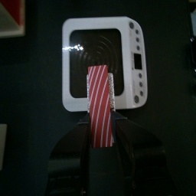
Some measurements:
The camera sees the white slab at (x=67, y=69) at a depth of 27.9 cm.
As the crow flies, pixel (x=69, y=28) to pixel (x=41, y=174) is 27.2 cm.
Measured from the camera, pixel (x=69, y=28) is 29.1 cm away.
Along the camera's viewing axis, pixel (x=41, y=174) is 28.4 cm out.
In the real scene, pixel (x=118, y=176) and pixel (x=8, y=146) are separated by 27.2 cm, point to point.
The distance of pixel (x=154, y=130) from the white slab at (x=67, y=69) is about 23.8 cm.
